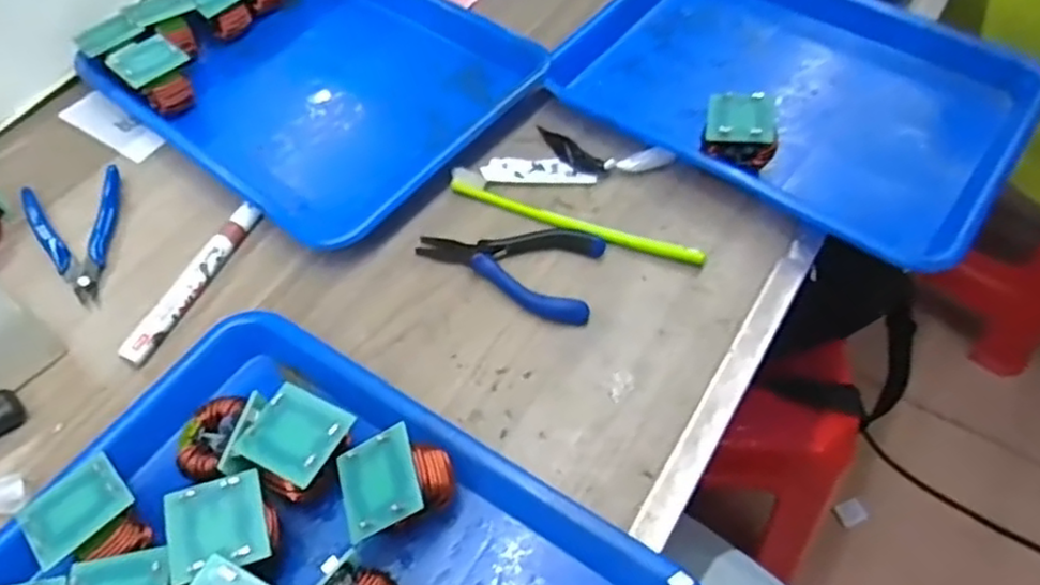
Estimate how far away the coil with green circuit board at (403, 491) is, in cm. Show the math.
Opposite edges: (342, 500), (448, 453)
True size across the view ≈ 6.0 cm
Size in pixels = √((448 - 342)² + (500 - 453)²) = 116 px
Focal length ≈ 730 px
Depth = focal length × true size / size in pixels = 730 × 6.0 / 116 = 37.8 cm
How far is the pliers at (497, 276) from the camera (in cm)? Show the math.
Opposite edges: (416, 252), (606, 245)
True size across the view ≈ 12.7 cm
Size in pixels = √((606 - 416)² + (252 - 245)²) = 190 px
Depth = focal length × true size / size in pixels = 730 × 12.7 / 190 = 48.8 cm
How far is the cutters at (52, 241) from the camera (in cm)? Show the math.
Opposite edges: (112, 164), (88, 307)
True size across the view ≈ 10.2 cm
Size in pixels = √((112 - 88)² + (307 - 164)²) = 145 px
Depth = focal length × true size / size in pixels = 730 × 10.2 / 145 = 51.4 cm
